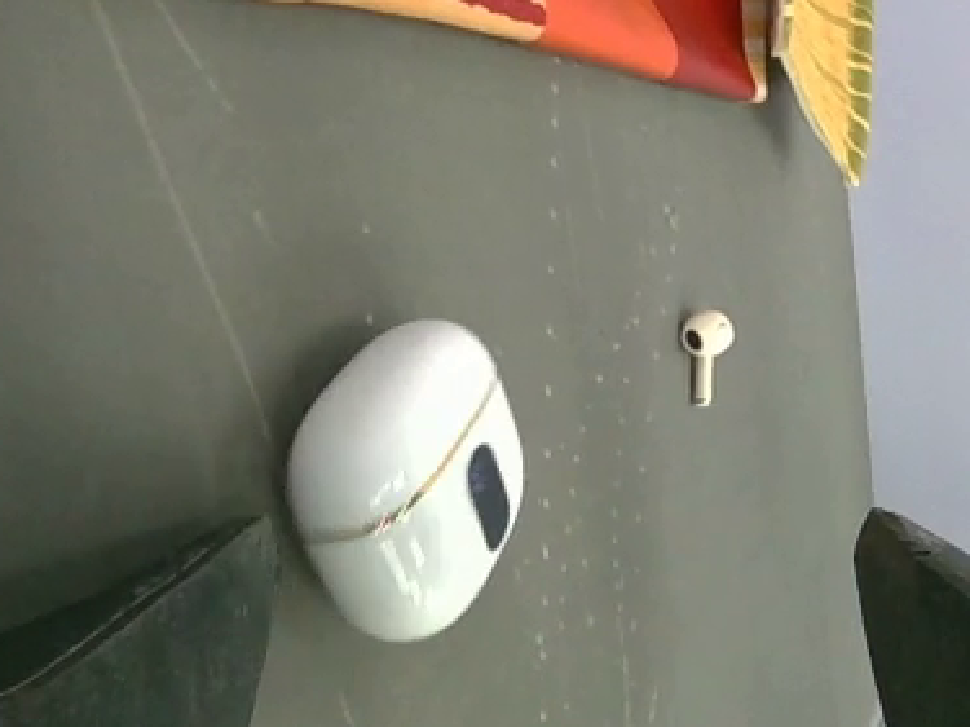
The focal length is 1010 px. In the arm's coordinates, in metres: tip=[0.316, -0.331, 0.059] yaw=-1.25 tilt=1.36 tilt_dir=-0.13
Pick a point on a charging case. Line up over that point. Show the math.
Charging case: pixel (407, 479)
Where the gripper would land: (427, 545)
Gap right in the picture ≈ -0.006 m
Gap up in the picture ≈ 0.009 m
Picture right, in the arm's axes = (cos(yaw), sin(yaw)) = (cos(-1.25), sin(-1.25)) = (0.315, -0.949)
Picture up, in the arm's axes = (-sin(yaw), cos(yaw)) = (0.949, 0.315)
Move = gap right × picture right + gap up × picture up = -0.006 × (0.315, -0.949) + 0.009 × (0.949, 0.315) = (0.007, 0.009) m
New position = tip + move = (0.316, -0.331) + (0.007, 0.009) = (0.323, -0.322) m
Length of the move = √(0.007² + 0.009²) = 0.011 m
Already lined up (within 0.02 m)? 0.011 < 0.02, so yes
